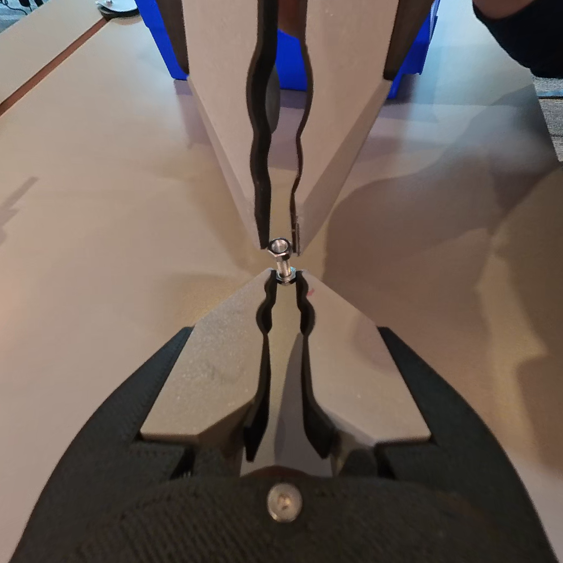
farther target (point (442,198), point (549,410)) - Point (442,198)
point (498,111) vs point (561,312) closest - Point (561,312)
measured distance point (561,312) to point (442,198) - 11.2 cm
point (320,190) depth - 10.6 cm
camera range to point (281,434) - 15.2 cm
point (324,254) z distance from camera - 21.5 cm
